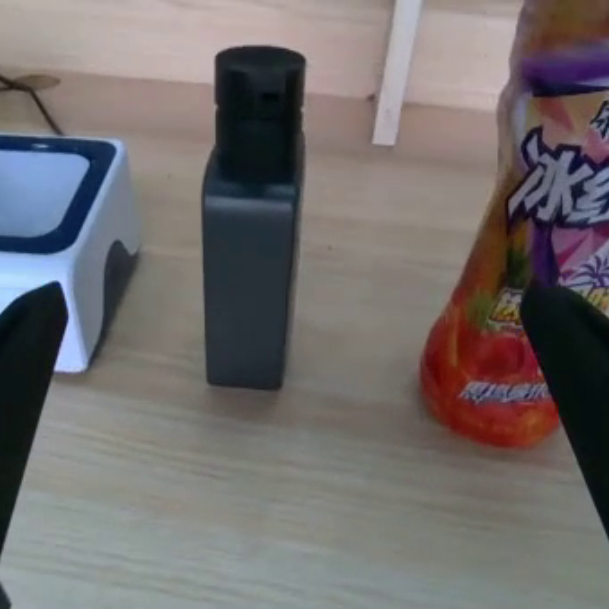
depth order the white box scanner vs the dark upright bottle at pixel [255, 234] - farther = the white box scanner
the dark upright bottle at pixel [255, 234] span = 135mm
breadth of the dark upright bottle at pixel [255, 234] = 34mm
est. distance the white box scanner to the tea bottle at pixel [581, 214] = 213mm
